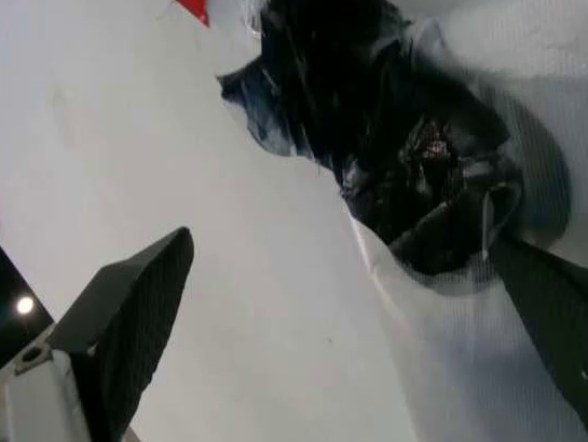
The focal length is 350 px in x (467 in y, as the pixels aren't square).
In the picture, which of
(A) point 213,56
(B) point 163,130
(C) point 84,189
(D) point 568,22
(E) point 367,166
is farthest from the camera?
(C) point 84,189

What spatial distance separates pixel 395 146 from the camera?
0.374ft

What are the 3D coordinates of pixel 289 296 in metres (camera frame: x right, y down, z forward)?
(-0.002, 0.039, 0.237)

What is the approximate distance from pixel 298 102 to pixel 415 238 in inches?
2.09

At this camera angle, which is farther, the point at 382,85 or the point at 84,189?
the point at 84,189

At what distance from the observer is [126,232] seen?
1.207 feet

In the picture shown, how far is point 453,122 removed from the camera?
103 mm

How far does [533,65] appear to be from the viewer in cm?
9.6

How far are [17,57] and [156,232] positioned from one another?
220 millimetres

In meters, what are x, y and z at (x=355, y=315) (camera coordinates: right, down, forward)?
(0.036, 0.041, 0.203)

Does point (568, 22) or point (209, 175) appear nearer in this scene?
point (568, 22)

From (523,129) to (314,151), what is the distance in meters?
0.066

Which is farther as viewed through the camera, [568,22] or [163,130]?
[163,130]

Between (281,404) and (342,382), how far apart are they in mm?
89

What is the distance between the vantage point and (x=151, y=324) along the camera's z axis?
9.4 centimetres

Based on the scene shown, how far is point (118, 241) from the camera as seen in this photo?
0.390 meters

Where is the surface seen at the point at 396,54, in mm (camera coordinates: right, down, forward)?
(32, -39, 110)

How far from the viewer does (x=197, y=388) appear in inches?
16.31

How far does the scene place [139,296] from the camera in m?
0.088

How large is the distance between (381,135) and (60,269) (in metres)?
0.640

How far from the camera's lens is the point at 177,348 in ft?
1.327

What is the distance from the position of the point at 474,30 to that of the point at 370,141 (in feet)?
0.129

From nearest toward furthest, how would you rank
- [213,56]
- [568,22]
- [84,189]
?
[568,22]
[213,56]
[84,189]
